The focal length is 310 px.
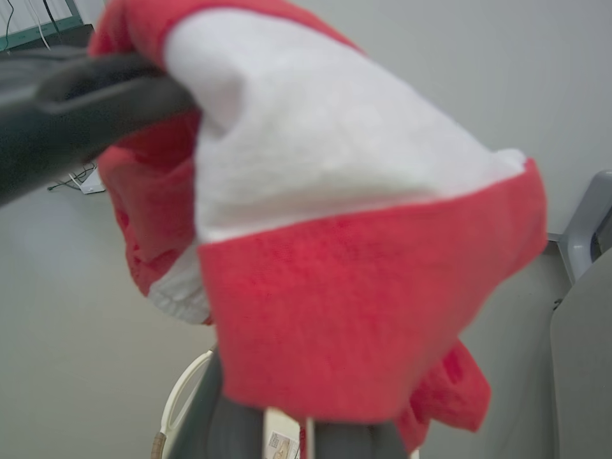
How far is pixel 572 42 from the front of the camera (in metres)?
0.45

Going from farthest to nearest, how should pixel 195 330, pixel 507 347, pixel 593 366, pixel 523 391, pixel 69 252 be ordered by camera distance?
pixel 69 252 > pixel 195 330 > pixel 507 347 > pixel 523 391 > pixel 593 366

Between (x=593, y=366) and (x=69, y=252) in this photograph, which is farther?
(x=69, y=252)

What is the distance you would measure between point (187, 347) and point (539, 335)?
683 millimetres

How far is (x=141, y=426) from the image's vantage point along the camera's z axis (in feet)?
1.72

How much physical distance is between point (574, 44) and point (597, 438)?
514 millimetres

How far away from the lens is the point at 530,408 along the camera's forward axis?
1.635ft

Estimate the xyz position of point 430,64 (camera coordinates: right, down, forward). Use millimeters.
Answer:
(213, -284, 534)

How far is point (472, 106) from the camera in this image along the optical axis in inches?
21.86

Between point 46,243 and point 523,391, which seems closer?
point 523,391

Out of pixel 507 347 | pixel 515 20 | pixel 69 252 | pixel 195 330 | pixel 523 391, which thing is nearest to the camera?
pixel 515 20

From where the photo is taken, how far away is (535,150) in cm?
56.7

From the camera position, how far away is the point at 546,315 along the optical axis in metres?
0.61

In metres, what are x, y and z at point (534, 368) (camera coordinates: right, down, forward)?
(0.397, 0.241, 0.545)

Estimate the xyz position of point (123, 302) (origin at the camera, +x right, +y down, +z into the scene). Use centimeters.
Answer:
(-44.2, 17.7, 73.1)

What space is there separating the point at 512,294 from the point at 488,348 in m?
0.15

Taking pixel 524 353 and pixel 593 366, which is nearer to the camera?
pixel 593 366

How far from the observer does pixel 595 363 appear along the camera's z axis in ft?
1.11

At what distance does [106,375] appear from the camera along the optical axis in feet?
1.96

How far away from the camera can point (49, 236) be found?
95.8cm

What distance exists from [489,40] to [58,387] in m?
1.00

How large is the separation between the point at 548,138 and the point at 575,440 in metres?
0.46

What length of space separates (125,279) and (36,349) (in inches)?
9.21
